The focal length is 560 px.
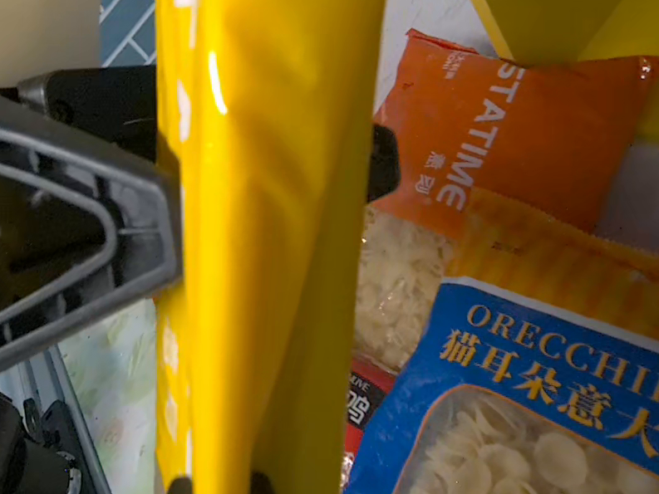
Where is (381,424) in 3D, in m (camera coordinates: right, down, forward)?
(0.022, 0.084, 0.313)

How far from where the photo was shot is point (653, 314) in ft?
0.922

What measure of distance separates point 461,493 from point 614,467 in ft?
0.202

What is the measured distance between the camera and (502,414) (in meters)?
0.284

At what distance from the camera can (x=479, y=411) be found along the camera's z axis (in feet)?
0.944

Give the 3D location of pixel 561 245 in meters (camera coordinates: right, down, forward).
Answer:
(0.113, -0.003, 0.321)

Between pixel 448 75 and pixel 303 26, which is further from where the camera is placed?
pixel 448 75

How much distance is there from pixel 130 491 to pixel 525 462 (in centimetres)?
32.5

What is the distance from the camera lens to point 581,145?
354 mm

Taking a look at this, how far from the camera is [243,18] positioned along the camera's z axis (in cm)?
5.9

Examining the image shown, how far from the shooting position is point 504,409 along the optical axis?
0.283m

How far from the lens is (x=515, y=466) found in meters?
0.278

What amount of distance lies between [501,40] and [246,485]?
1.207 ft

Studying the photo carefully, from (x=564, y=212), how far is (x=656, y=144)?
0.268ft

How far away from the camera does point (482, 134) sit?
366mm

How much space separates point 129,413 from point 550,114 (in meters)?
0.405

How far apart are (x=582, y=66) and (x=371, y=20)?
0.342m

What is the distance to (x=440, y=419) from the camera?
29.5 centimetres

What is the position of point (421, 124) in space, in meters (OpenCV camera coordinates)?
(0.058, -0.078, 0.390)
